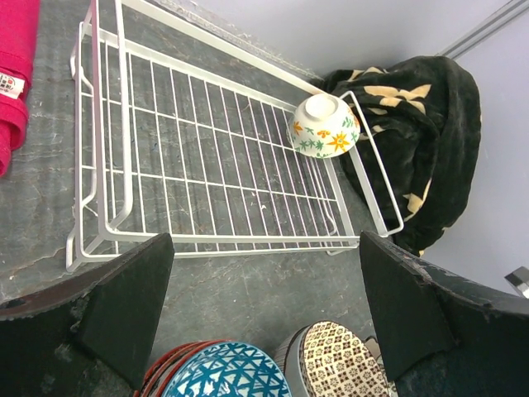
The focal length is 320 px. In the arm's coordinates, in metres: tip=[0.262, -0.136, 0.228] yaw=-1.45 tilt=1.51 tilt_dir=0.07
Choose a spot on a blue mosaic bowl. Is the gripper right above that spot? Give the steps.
Blue mosaic bowl: at (228, 368)
Spot straight below the gripper: (107, 327)
Gap right in the picture ≈ 0.068 m
Gap up in the picture ≈ -0.036 m
Picture right, in the arm's axes = (cos(yaw), sin(yaw)) = (cos(-1.45), sin(-1.45)) = (0.121, -0.993)
Picture up, in the arm's axes = (-sin(yaw), cos(yaw)) = (0.993, 0.121)
Move = gap right × picture right + gap up × picture up = 0.068 × (0.121, -0.993) + (-0.036) × (0.993, 0.121) = (-0.028, -0.072) m
Target = tip + move = (0.262, -0.136) + (-0.028, -0.072) = (0.234, -0.208) m
Distance to move = √((-0.028)² + (-0.072)²) = 0.077 m
Lined up (within 0.02 m)? 0.077 ≥ 0.02, so no
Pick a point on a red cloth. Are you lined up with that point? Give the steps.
Red cloth: at (19, 14)
Spot straight below the gripper: (107, 327)
Gap right in the picture ≈ -0.177 m
Gap up in the picture ≈ 0.287 m
Picture right, in the arm's axes = (cos(yaw), sin(yaw)) = (cos(-1.45), sin(-1.45)) = (0.121, -0.993)
Picture up, in the arm's axes = (-sin(yaw), cos(yaw)) = (0.993, 0.121)
Move = gap right × picture right + gap up × picture up = -0.177 × (0.121, -0.993) + 0.287 × (0.993, 0.121) = (0.264, 0.210) m
Target = tip + move = (0.262, -0.136) + (0.264, 0.210) = (0.526, 0.074) m
Distance to move = √(0.264² + 0.210²) = 0.337 m
Lined up (within 0.02 m)? 0.337 ≥ 0.02, so no
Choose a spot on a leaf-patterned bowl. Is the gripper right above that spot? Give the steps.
Leaf-patterned bowl: at (324, 127)
Spot straight below the gripper: (107, 327)
Gap right in the picture ≈ 0.203 m
Gap up in the picture ≈ 0.299 m
Picture right, in the arm's axes = (cos(yaw), sin(yaw)) = (cos(-1.45), sin(-1.45)) = (0.121, -0.993)
Picture up, in the arm's axes = (-sin(yaw), cos(yaw)) = (0.993, 0.121)
Move = gap right × picture right + gap up × picture up = 0.203 × (0.121, -0.993) + 0.299 × (0.993, 0.121) = (0.321, -0.165) m
Target = tip + move = (0.262, -0.136) + (0.321, -0.165) = (0.583, -0.301) m
Distance to move = √(0.321² + (-0.165)²) = 0.361 m
Lined up (within 0.02 m)? 0.361 ≥ 0.02, so no
